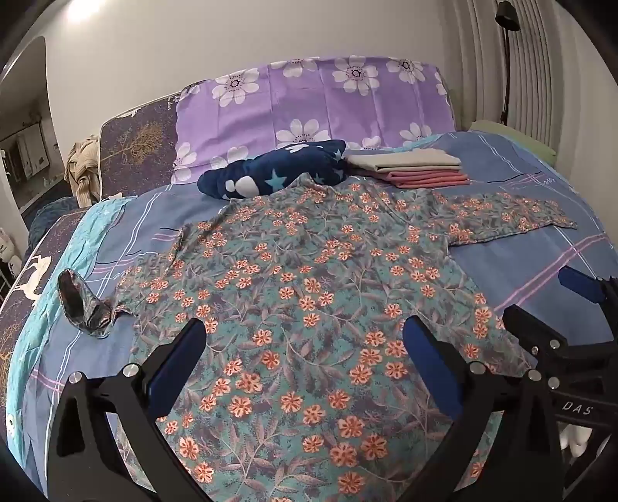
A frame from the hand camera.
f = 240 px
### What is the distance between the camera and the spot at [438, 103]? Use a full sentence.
The spot at [438, 103] appears at a camera distance of 94.2 cm.

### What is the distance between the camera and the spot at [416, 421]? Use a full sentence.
The spot at [416, 421] appears at a camera distance of 13.0 cm.

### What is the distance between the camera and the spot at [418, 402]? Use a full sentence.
The spot at [418, 402] appears at a camera distance of 14.3 cm.

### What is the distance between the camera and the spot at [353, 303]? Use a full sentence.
The spot at [353, 303] appears at a camera distance of 23.8 cm.

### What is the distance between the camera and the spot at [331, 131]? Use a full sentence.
The spot at [331, 131] appears at a camera distance of 95.8 cm.

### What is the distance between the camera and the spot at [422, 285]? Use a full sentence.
The spot at [422, 285] appears at a camera distance of 24.7 cm.

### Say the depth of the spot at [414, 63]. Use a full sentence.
The distance between the camera and the spot at [414, 63] comes out to 89.6 cm.

